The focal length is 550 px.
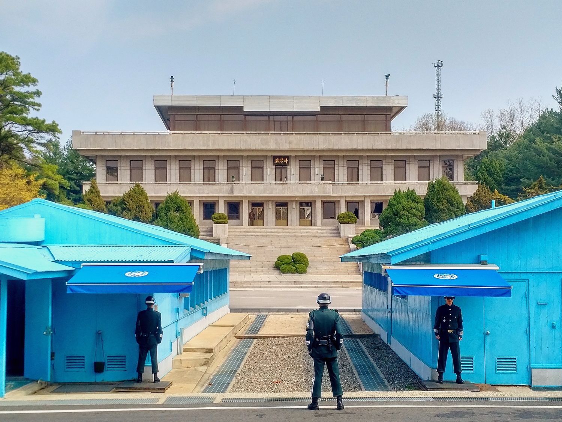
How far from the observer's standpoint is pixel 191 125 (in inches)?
2470

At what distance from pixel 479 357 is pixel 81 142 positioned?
53629 millimetres

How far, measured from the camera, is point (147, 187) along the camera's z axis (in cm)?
5816

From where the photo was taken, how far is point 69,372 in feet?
38.4

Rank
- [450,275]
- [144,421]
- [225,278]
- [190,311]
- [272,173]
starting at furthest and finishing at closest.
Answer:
1. [272,173]
2. [225,278]
3. [190,311]
4. [450,275]
5. [144,421]

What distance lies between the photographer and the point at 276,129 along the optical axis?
2474 inches

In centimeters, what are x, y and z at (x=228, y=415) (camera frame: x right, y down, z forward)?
(-85, 331, 894)

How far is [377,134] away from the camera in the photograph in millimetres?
58594

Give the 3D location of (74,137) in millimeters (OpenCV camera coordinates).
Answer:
(-21488, -7587, 57406)

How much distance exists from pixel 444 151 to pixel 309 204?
15415 mm

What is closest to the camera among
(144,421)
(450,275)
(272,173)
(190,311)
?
(144,421)

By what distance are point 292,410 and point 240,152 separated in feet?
167

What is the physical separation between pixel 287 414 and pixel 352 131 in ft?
178

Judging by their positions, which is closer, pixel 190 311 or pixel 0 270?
pixel 0 270

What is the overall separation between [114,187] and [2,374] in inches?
1966

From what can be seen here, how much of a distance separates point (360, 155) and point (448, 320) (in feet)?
165

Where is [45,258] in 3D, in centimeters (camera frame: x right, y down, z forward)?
(-492, 99, 1156)

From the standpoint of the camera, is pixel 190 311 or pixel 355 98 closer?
pixel 190 311

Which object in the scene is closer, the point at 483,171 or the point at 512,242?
the point at 512,242

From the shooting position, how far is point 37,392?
10922mm

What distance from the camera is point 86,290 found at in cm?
1066

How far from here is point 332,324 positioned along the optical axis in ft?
30.4

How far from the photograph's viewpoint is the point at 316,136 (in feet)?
193
